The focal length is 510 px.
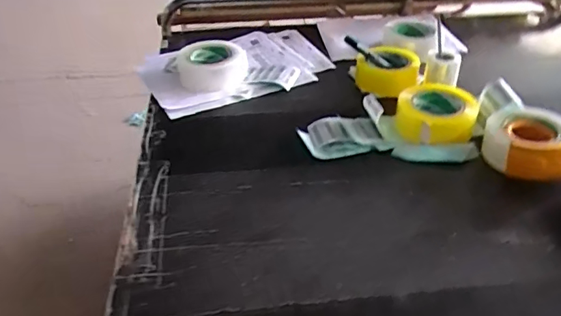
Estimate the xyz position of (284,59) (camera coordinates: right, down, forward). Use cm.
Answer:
(0.8, -20.5, 107.0)

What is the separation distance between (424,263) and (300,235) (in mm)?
154

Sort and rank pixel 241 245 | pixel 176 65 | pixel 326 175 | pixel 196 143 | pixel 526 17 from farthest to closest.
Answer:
pixel 526 17
pixel 176 65
pixel 196 143
pixel 326 175
pixel 241 245

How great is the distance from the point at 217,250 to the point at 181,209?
95 millimetres

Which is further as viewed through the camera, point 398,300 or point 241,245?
point 241,245

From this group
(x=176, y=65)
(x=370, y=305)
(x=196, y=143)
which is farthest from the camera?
(x=176, y=65)

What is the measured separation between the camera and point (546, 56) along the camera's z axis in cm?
126.5

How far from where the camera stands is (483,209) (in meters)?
0.687

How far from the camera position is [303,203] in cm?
69.6

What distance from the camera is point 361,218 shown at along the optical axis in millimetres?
668

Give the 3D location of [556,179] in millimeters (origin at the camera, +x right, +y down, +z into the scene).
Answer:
(384, 29, 715)

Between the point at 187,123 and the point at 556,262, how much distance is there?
58.3 centimetres

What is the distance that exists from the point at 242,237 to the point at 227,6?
69.5 cm

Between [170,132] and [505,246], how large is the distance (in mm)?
538

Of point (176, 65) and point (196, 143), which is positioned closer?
point (196, 143)

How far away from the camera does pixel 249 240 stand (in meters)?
0.652

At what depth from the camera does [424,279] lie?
1.977 ft

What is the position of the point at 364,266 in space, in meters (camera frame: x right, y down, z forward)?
(0.099, 0.128, 0.611)

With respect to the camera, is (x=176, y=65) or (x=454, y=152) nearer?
(x=454, y=152)

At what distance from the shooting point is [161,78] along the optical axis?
1.030 meters

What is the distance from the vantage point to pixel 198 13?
3.843 ft

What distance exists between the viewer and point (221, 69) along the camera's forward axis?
3.132ft

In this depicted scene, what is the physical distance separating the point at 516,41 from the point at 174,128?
95.7 centimetres
